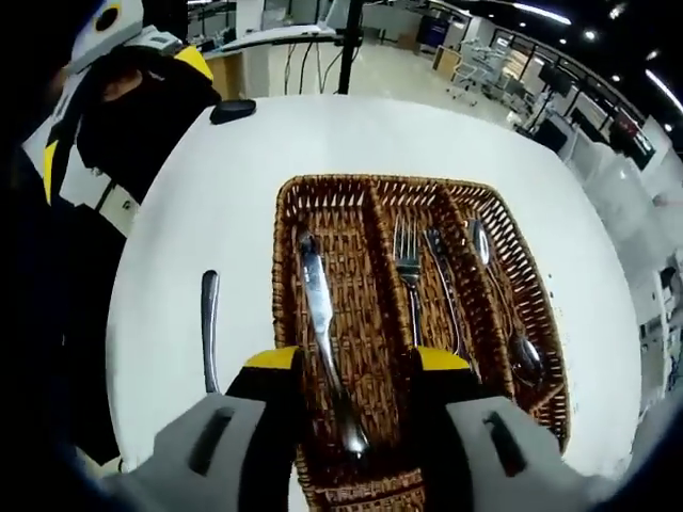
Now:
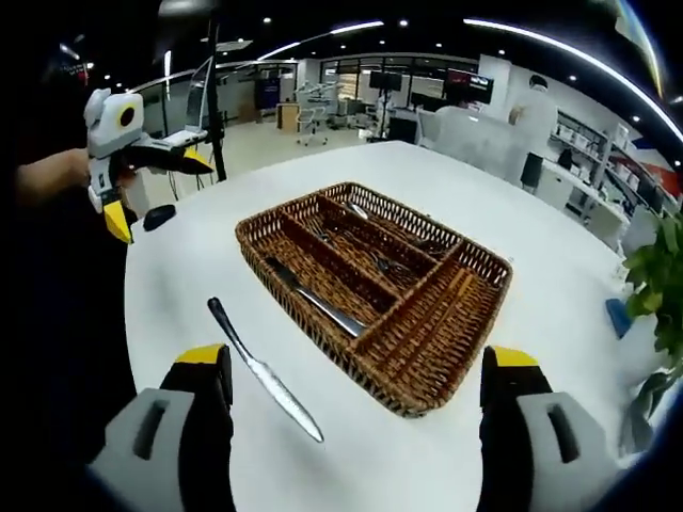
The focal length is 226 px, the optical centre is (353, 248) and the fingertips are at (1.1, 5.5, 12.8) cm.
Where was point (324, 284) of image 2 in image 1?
[363, 352]
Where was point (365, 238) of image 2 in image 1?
[466, 300]
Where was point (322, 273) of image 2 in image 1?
[372, 329]
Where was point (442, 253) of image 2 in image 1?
[533, 389]
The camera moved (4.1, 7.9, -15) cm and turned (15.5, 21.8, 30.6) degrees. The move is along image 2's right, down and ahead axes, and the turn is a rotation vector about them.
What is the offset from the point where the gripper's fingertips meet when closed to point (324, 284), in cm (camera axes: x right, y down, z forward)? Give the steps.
In image 1: (363, 352)
Lens distortion: small
Without the rotation = (363, 352) rotated by (-15.5, -21.8, -30.6) degrees = (354, 437)
Shift in y = 437 - 284 = 153 px
Pixels from centre = 437 - 248 = 189 px
Depth = (focal length × move down - pixels from centre × move ahead) / shift = (226 × 7.9 - 189 × (-15)) / 153 = (1785.4 - (-2835)) / 153 = 4620.4 / 153 = 30.2 cm
Right of the camera = (x - centre x) × depth / focal length = (324 - 353) × 30.2 / 226 = -3.9 cm
Down from the camera = (y - centre y) × depth / focal length = (284 - 248) × 30.2 / 226 = 4.8 cm
From the fingertips = (right, down, depth) - fingertips = (-3.9, 4.8, 30.2) - (1.1, 5.5, 12.8) = (-5.0, -0.7, 17.4) cm
Would closing now pinch that exact spot? no
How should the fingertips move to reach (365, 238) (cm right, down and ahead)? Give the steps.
In image 1: (466, 300)
Lens distortion: noticeable, but triangulation still works here
Without the rotation = (466, 300) rotated by (-15.5, -21.8, -30.6) degrees = (404, 315)
Shift in y = 315 - 238 = 77 px
Pixels from centre = 315 - 248 = 67 px
Depth = (focal length × move down - pixels from centre × move ahead) / shift = (226 × 7.9 - 67 × (-15)) / 77 = (1785.4 - (-1005)) / 77 = 2790.4 / 77 = 36.2 cm
Right of the camera = (x - centre x) × depth / focal length = (365 - 353) × 36.2 / 226 = 1.9 cm
Down from the camera = (y - centre y) × depth / focal length = (238 - 248) × 36.2 / 226 = -1.6 cm
From the fingertips = (right, down, depth) - fingertips = (1.9, -1.6, 36.2) - (1.1, 5.5, 12.8) = (0.8, -7.1, 23.4) cm
Would closing now pinch that exact spot? no
